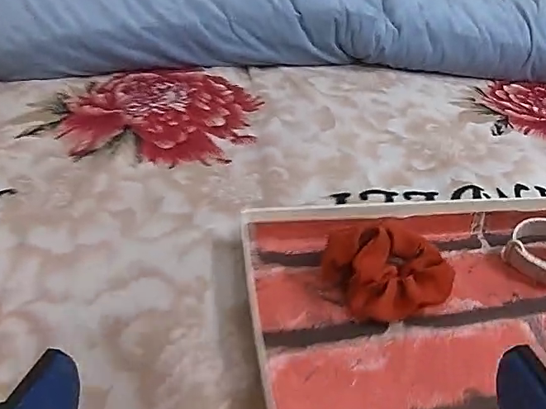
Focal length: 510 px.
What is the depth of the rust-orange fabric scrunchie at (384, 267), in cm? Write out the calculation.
Real size ≈ 9.4 cm
Edges: (321, 279), (450, 265)
Apparent size = sqrt((450 - 321)^2 + (279 - 265)^2) = 130 px
Distance = focal length * real size / apparent size = 510 * 9.4 / 130 = 36.9 cm
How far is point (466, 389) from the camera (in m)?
0.30
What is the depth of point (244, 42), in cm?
71.1
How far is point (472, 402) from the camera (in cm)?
28.8
